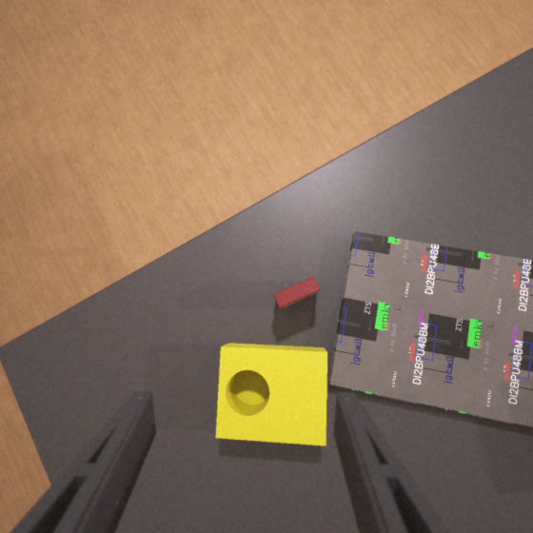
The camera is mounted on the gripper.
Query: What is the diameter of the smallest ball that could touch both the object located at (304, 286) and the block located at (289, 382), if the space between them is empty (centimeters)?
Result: 3.6
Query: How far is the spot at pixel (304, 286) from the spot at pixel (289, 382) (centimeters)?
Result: 8.2
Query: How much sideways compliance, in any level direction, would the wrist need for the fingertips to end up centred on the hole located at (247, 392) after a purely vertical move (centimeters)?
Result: 4.8
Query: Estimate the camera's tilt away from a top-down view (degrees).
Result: 9
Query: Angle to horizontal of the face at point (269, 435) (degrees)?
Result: 0
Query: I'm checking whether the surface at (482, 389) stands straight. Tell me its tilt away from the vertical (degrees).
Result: 90
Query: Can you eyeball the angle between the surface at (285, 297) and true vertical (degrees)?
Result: 89
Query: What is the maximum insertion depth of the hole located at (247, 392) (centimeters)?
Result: 3.7
